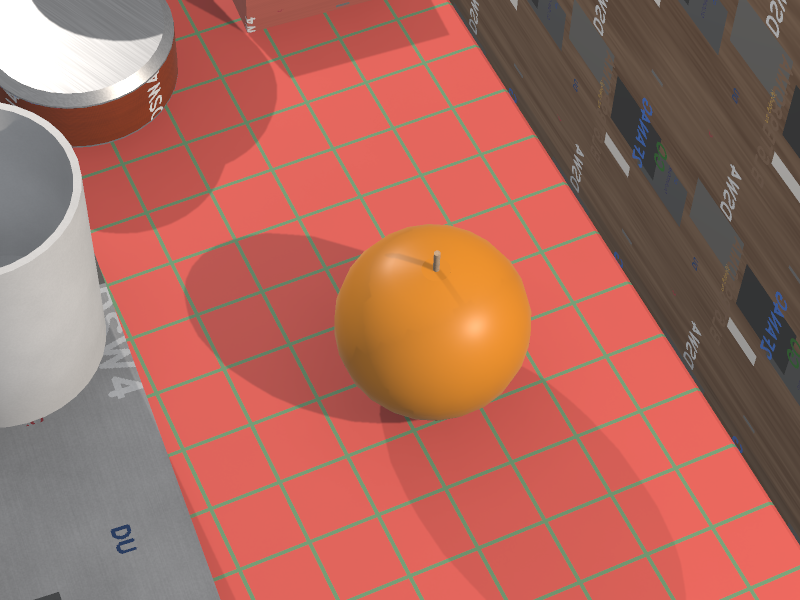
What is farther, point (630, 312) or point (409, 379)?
point (630, 312)

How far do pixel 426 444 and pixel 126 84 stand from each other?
203mm

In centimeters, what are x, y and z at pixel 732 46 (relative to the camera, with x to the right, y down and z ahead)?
(18.7, -14.3, 116.5)

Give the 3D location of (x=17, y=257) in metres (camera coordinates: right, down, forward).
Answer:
(-0.159, -0.018, 0.858)

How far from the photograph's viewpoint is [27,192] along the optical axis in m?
0.821

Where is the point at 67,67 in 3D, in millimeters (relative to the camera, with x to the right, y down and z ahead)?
(-141, -99, 877)

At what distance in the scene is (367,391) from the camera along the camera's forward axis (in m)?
0.797

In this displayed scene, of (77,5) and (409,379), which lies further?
(77,5)

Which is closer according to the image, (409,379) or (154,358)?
(409,379)

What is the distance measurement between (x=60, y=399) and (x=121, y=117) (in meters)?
0.136

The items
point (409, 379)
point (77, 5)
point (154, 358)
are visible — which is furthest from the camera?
point (77, 5)

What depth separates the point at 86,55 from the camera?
0.882 metres

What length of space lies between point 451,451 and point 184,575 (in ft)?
0.383

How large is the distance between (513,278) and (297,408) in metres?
0.104

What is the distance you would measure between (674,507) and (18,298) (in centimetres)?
26.4

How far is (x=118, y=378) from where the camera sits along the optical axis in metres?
0.830

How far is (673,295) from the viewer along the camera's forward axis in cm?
136.7

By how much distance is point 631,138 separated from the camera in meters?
1.343

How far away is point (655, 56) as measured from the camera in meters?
1.265

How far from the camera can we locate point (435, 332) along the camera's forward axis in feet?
2.533

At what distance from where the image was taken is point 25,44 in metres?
0.884

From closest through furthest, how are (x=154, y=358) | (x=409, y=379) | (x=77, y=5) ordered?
(x=409, y=379), (x=154, y=358), (x=77, y=5)

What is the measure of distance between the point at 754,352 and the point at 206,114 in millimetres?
489
